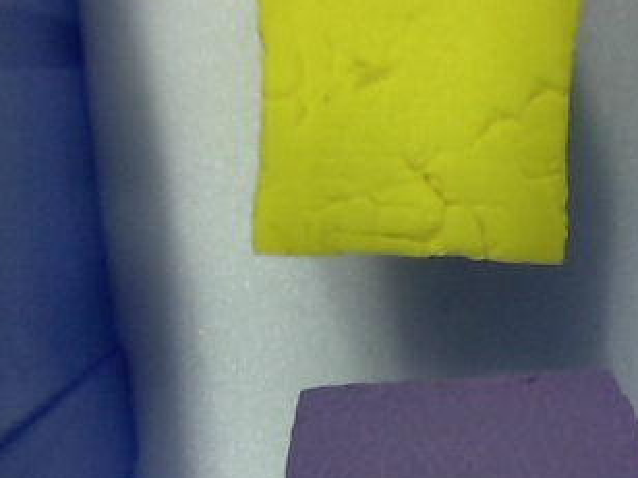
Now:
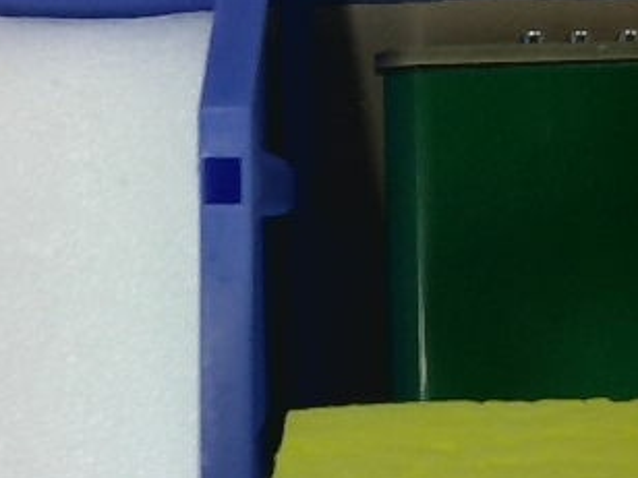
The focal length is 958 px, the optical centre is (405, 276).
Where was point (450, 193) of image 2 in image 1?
out of view
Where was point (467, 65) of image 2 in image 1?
out of view
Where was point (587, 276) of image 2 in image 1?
out of view
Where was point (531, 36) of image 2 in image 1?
out of view
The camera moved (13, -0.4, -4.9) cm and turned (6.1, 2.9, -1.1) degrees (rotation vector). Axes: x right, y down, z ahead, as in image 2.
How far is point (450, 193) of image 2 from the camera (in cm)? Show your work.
Same point in image 1: out of view, so can't triangulate
Estimated depth ≈ 27.4 cm
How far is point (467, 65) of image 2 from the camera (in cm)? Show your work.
Same point in image 1: out of view, so can't triangulate
Estimated depth ≈ 27.3 cm
